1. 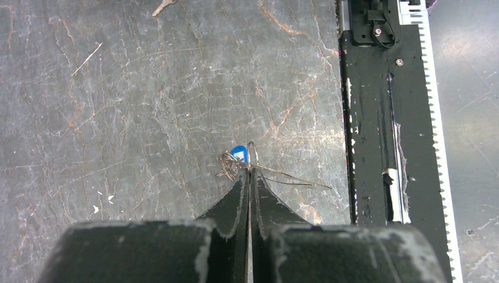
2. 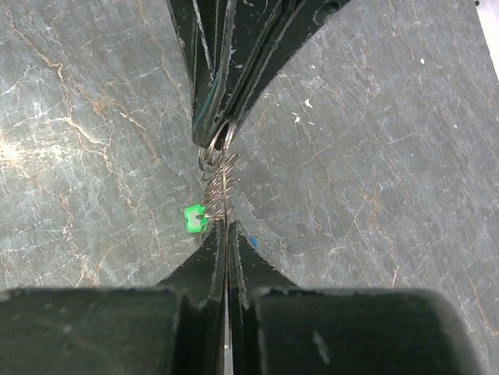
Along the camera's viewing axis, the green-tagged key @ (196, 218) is 291 millimetres out.
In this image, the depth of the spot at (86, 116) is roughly 278 millimetres.
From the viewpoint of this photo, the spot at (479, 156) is 476 millimetres away.
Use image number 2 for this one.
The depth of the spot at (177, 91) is 315 millimetres.
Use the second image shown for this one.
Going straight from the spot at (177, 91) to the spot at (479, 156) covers 418 millimetres.
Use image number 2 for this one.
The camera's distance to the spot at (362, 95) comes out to 407 millimetres.
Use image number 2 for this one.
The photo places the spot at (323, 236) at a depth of 355 millimetres.
